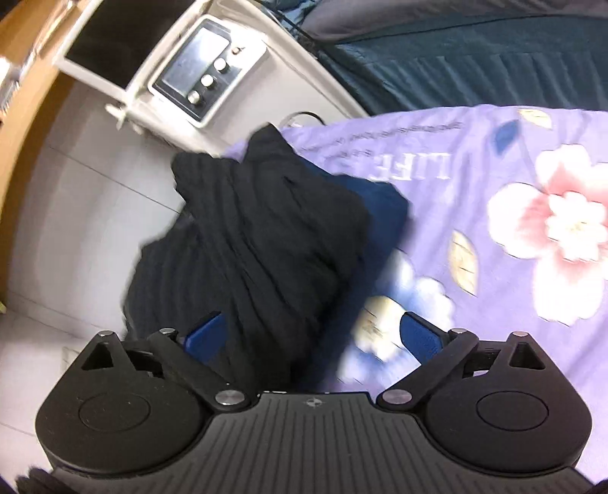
<question>Could you estimate how far the dark blue quilt at [475, 61] is from the camera (mm)?</question>
<answer>589 mm</answer>
<question>Relative to the camera, is the purple flowered bedsheet at [494, 213] nearer than the spot at [159, 172]? Write 1 for yes and 0 for no.</question>
<answer>1</answer>
<question>How distant is the purple flowered bedsheet at [494, 213] from the dark blue quilt at [475, 61] (mm)?</question>
<answer>679 mm</answer>
<question>Which object has the greater depth, the spot at [265, 25] or the spot at [488, 184]?</question>
<answer>the spot at [265, 25]</answer>
<question>Tell me how much more distant the spot at [497, 50] is than the spot at [526, 290]. Answer in mm.</question>
<answer>308 mm</answer>
<question>Can you tell how far the spot at [201, 31] is from the camera (mm)?</question>
<answer>458 mm</answer>
<question>Now find how far the spot at [201, 31] is from the spot at [488, 184]. Answer in mm.</question>
<answer>615 mm</answer>
